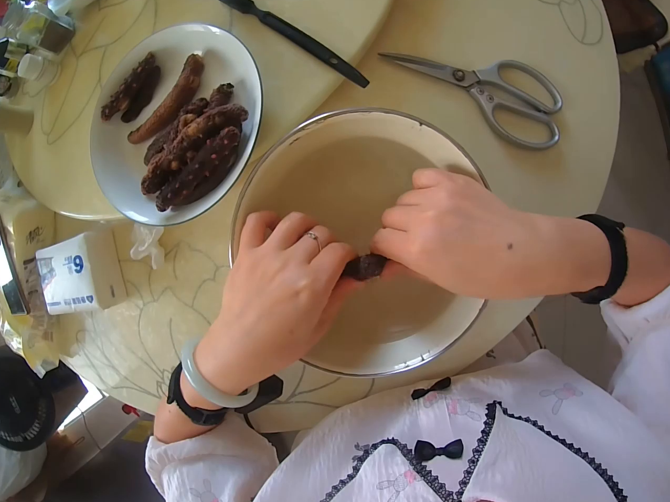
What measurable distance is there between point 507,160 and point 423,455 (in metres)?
0.287

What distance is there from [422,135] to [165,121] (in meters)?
0.218

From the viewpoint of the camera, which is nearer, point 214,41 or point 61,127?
point 214,41

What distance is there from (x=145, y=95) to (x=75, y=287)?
23.6 cm

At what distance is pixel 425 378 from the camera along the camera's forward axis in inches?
13.01

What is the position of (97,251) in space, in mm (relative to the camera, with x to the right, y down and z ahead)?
(-275, 4, 300)

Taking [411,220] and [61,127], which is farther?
[61,127]

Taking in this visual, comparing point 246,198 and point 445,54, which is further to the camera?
point 445,54

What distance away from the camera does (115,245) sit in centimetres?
33.5

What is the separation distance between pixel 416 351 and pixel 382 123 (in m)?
0.179

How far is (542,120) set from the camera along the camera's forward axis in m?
0.268

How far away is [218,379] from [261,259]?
9.5cm

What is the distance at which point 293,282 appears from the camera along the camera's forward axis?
20.5cm

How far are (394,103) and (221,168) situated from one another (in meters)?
0.178

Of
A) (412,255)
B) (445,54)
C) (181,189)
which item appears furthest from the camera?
(445,54)

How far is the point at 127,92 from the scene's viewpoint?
232 mm

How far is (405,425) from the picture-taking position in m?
0.248

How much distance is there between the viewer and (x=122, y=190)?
0.812 ft

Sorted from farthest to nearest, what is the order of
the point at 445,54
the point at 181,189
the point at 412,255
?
the point at 445,54, the point at 181,189, the point at 412,255

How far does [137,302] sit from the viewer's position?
1.125 ft

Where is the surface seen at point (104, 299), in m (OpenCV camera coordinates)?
(-0.263, 0.061, 0.299)

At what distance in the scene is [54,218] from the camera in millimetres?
334

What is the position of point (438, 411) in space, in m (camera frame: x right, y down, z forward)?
(0.093, 0.141, 0.248)
